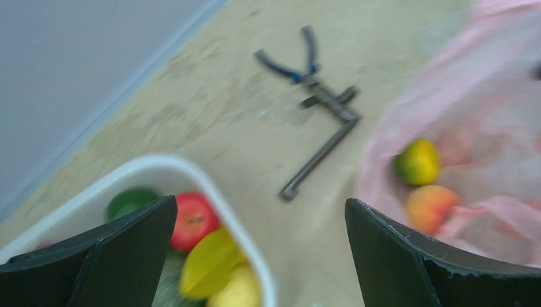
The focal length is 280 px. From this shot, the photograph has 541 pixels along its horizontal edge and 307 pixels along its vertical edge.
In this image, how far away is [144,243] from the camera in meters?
0.11

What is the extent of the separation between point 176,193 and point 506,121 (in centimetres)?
42.6

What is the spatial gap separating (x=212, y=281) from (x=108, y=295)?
25.5 cm

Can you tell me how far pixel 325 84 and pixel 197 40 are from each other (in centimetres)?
29.1

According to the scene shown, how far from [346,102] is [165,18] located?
39.8 cm

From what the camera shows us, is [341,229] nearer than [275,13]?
Yes

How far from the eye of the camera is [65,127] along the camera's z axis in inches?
21.55

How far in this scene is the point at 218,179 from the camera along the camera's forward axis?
1.660 ft

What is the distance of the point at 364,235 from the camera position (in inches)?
4.56

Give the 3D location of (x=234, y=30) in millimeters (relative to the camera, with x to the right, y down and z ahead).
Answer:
(-76, -261, 606)

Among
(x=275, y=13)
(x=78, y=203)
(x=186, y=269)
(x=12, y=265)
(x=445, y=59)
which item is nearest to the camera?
(x=12, y=265)

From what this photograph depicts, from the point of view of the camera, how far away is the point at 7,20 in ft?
1.27

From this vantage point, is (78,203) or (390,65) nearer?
(78,203)

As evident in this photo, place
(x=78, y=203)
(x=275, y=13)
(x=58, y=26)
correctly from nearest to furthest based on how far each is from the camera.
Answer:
(x=78, y=203), (x=58, y=26), (x=275, y=13)

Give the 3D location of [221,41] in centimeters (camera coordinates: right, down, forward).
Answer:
(-10.4, -23.7, 60.2)

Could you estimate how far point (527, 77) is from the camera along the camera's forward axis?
272 millimetres

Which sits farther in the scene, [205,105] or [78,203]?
[205,105]

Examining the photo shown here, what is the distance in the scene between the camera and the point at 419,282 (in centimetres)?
7.3

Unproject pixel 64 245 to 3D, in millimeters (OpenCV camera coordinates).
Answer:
(-60, 27, 82)

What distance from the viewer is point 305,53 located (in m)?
0.57

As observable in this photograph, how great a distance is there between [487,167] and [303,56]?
36.6 centimetres

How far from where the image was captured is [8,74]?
1.394 feet

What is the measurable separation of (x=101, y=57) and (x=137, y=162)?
0.902ft
